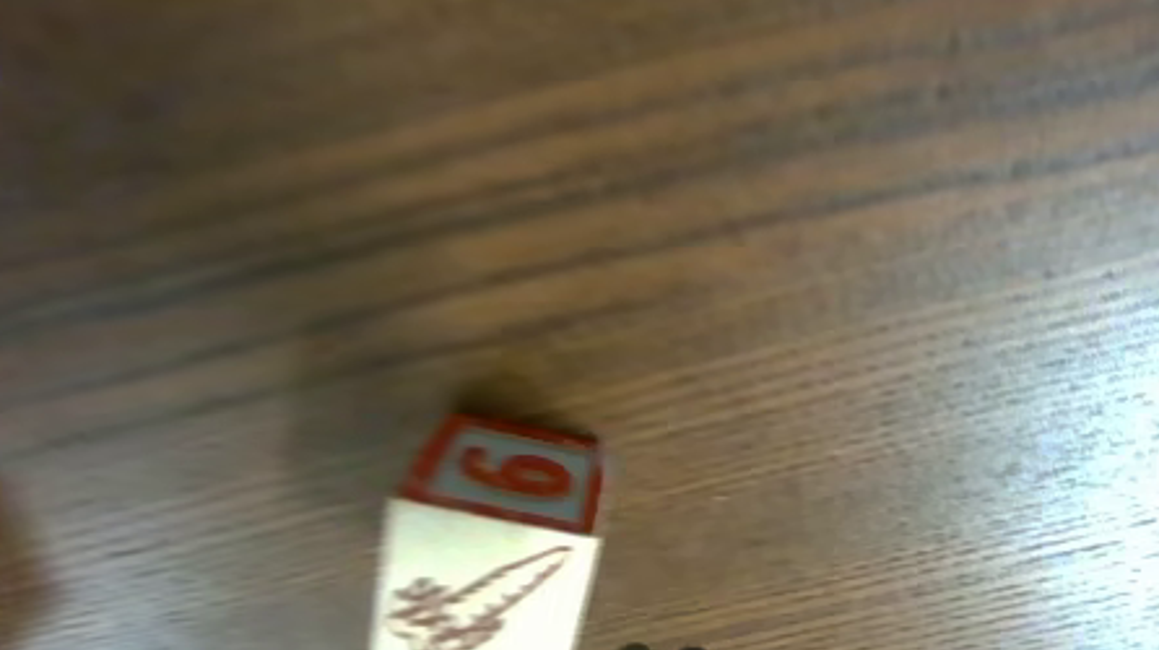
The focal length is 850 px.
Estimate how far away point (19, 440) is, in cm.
14.9
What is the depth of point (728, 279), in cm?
13.8
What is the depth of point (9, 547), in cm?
15.7
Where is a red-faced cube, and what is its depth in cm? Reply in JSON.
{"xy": [492, 513], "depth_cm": 12.1}
